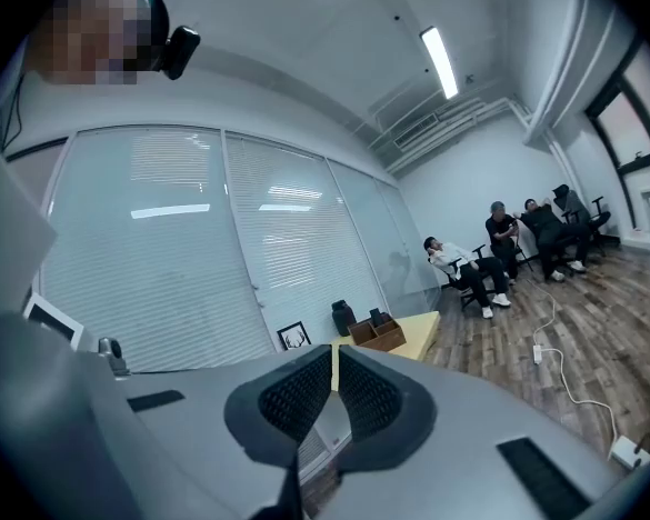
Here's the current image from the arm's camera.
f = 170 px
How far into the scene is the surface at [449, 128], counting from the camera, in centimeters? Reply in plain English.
The distance from the camera to the surface at [449, 128] is 202.7 cm.

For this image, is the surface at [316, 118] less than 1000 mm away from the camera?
no

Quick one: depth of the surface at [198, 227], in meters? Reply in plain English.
The camera sees the surface at [198, 227] at a depth of 0.777 m.

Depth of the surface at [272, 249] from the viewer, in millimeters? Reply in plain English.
Measured from the camera, the surface at [272, 249] is 1033 mm away.

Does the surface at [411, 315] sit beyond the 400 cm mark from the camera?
no

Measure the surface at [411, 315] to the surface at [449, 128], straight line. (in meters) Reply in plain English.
Measured point to point, the surface at [411, 315] and the surface at [449, 128] are 3.174 m apart.

